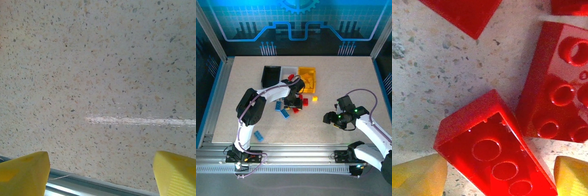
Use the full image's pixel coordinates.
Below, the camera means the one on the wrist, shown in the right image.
Order the surface at (412, 184) and the surface at (560, 173) by distance to the camera: which is closest? -> The surface at (412, 184).
Is the upside-down red lego located at (495, 154) at less than 1 inch from the camera? -> No.
Between the upside-down red lego located at (495, 154) and the studded red lego located at (570, 90), how far is it? I need it in inches. -> 1.6 inches.
